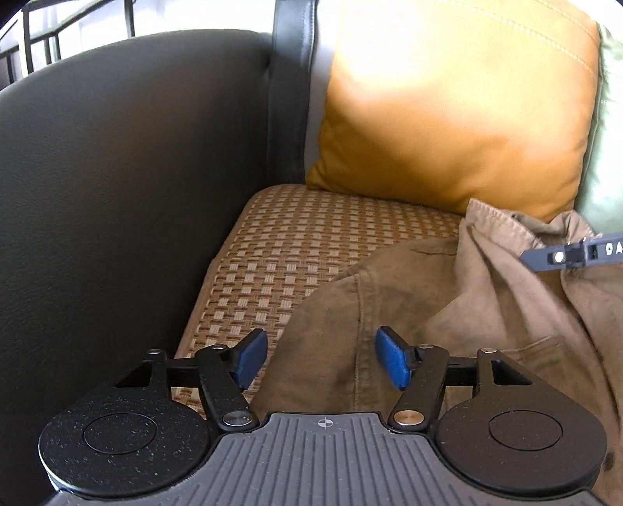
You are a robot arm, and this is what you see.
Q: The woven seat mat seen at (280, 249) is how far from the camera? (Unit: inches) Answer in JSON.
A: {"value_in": 9.7}
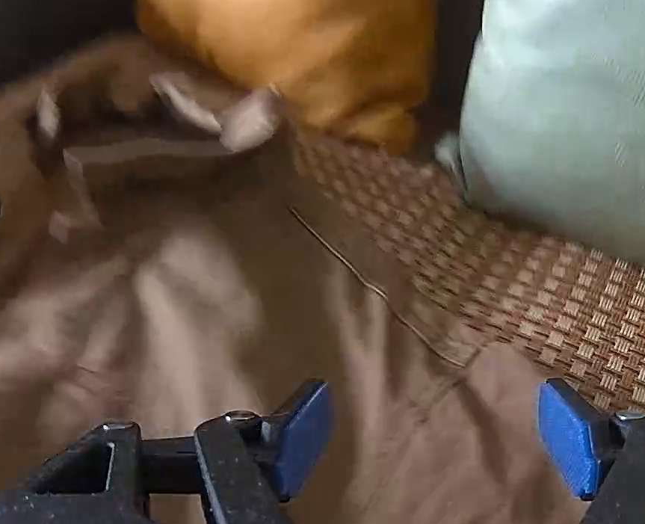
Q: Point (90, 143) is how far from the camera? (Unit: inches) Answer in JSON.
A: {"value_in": 15.5}
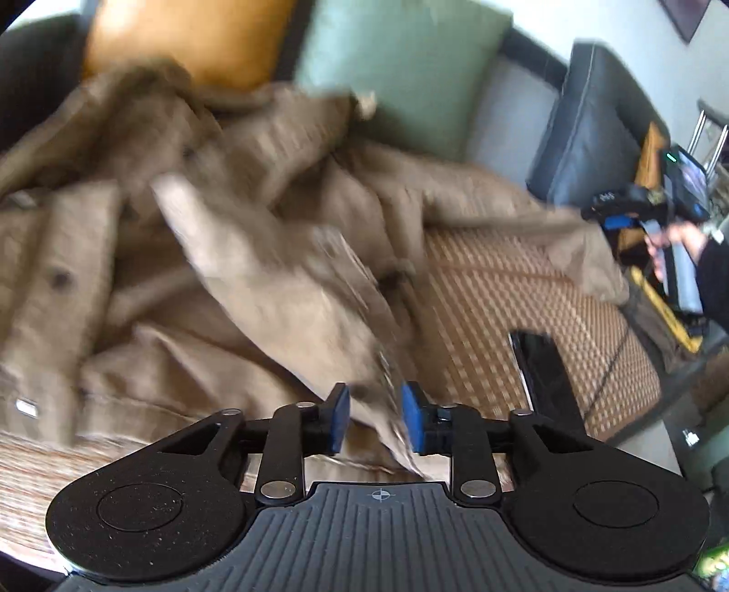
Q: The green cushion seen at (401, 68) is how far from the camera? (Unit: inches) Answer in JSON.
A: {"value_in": 18.9}
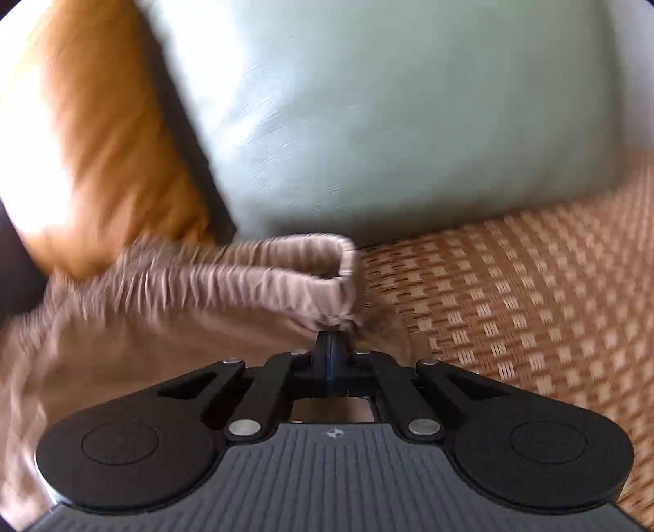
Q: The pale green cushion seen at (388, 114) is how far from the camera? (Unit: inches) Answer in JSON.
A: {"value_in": 6.9}
